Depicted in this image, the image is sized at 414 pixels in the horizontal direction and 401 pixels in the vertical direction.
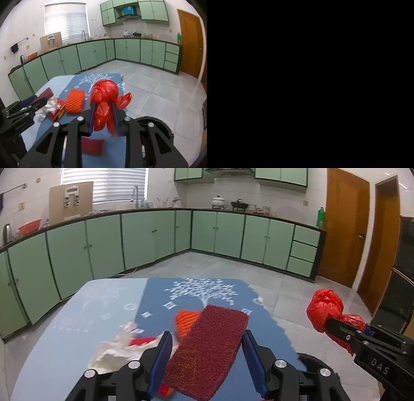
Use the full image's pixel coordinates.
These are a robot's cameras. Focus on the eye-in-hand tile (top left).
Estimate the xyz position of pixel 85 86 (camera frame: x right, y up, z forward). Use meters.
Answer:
(-0.098, -0.012, 0.419)

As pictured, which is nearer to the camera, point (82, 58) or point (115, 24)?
point (82, 58)

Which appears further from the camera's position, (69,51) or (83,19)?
(83,19)

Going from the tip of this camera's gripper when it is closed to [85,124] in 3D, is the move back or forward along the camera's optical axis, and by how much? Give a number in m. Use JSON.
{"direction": "back", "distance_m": 0.061}

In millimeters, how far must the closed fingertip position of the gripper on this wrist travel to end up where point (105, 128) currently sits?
127

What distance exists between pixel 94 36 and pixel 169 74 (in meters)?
2.548

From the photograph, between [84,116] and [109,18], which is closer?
[84,116]

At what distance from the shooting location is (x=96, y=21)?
2153 mm

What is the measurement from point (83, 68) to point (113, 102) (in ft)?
6.473

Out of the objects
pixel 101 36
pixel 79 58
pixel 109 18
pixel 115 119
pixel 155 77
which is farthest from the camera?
pixel 101 36

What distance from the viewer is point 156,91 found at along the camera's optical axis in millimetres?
1022

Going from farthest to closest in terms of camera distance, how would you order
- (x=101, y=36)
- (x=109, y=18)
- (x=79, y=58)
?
(x=101, y=36)
(x=109, y=18)
(x=79, y=58)

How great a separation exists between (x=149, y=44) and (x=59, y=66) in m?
2.230

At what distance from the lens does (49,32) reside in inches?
53.09

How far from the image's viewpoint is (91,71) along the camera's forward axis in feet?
6.464

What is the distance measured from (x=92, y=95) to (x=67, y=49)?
177.3cm

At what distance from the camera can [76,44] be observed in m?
1.600

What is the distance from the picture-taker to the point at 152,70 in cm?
163.1

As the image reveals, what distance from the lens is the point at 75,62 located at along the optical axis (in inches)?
69.02

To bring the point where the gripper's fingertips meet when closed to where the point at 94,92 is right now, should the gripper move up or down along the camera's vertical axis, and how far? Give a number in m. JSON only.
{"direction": "up", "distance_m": 0.023}

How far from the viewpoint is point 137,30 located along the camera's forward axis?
2005mm

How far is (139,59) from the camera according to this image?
2.022m

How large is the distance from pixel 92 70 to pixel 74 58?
0.552 meters

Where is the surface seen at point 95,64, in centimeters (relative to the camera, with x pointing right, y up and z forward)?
(-23.9, 54.8, 216.8)

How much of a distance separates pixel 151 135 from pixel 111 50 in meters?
2.636

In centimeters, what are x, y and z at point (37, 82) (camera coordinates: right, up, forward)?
(-137.4, 3.7, 118.3)

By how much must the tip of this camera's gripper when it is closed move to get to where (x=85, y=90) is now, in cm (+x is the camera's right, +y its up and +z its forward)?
(-9.4, 0.9, 26.4)
